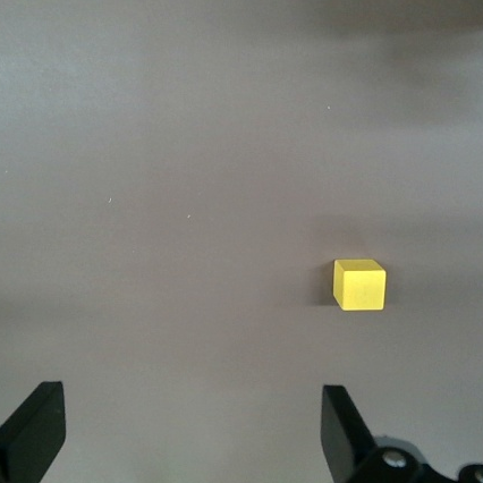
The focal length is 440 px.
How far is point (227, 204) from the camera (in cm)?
54.2
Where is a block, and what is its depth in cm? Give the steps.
Location: (359, 285)
Opposite edges: (332, 285), (386, 285)
Size in the image = 386 - 332 = 54 px
Physical size ≈ 6.3 cm
Depth = focal length * physical size / size in the image = 440 * 6.3 / 54 = 51.3 cm
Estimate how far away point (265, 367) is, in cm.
59.5
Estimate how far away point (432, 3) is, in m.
0.482
